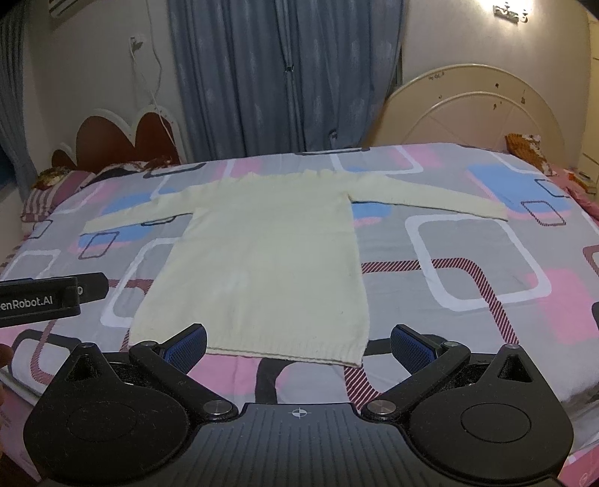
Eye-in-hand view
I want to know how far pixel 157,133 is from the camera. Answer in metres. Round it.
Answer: 1.58 metres
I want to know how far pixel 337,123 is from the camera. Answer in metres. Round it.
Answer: 1.51 metres
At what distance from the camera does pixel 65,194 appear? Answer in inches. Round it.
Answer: 53 inches
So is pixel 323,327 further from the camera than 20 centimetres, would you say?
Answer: yep
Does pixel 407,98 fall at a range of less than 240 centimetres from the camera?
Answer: yep
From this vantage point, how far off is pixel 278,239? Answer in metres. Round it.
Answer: 0.52 metres
